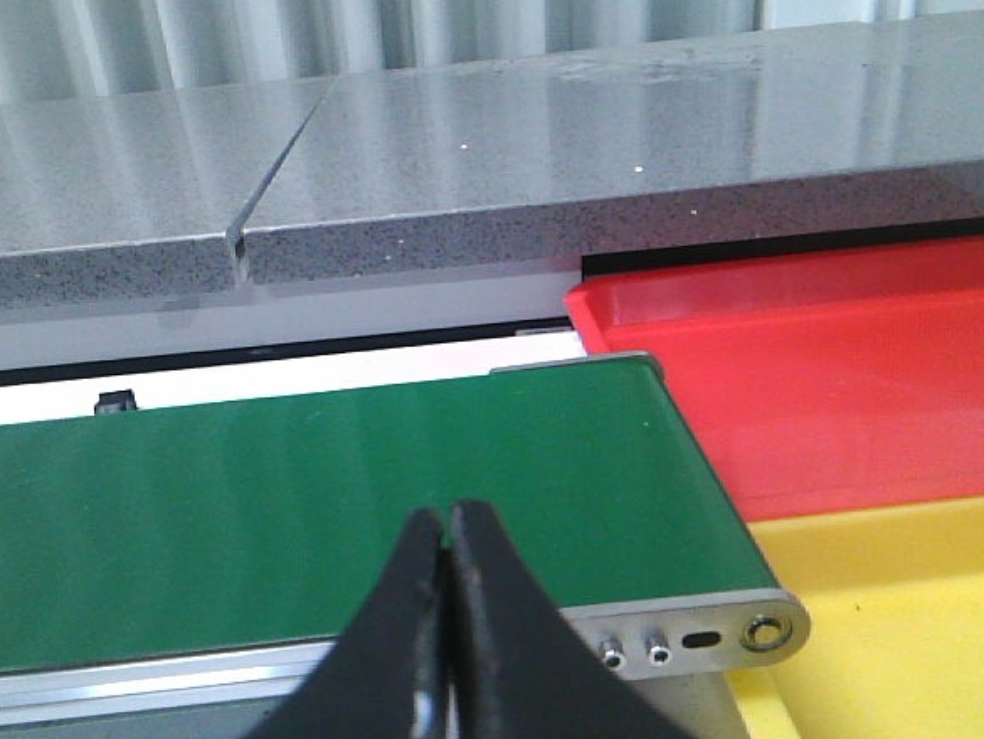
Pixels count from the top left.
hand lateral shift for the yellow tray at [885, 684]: right: 15.4 centimetres
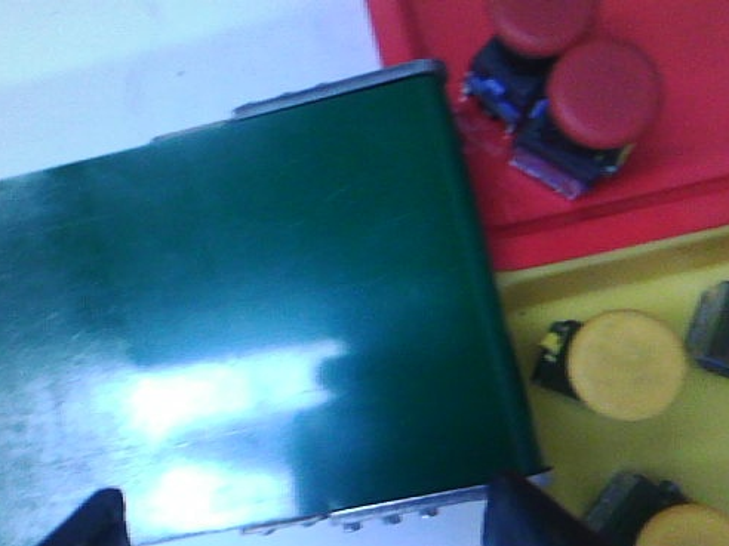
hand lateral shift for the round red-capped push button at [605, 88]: right: 10.0 centimetres
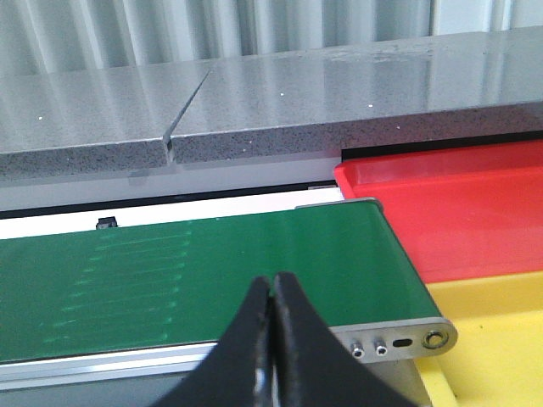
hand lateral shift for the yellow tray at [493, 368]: right: 15.2 centimetres
